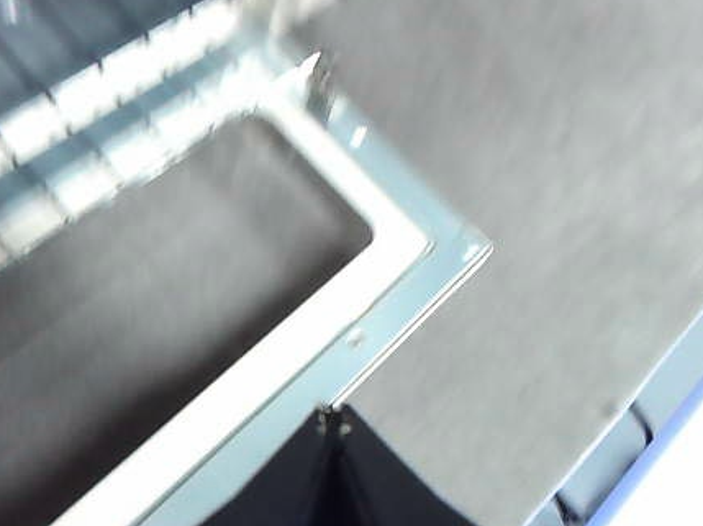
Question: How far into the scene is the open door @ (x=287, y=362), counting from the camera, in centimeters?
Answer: roughly 31.1 centimeters

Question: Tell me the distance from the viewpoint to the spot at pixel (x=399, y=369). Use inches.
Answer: roughly 14.7 inches

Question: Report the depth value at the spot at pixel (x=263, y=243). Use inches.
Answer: roughly 14.7 inches

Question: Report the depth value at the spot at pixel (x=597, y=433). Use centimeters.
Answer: roughly 39.6 centimeters

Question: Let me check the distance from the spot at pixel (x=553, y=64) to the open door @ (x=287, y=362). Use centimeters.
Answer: roughly 29.0 centimeters

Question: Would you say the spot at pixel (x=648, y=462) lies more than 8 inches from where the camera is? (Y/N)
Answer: Y

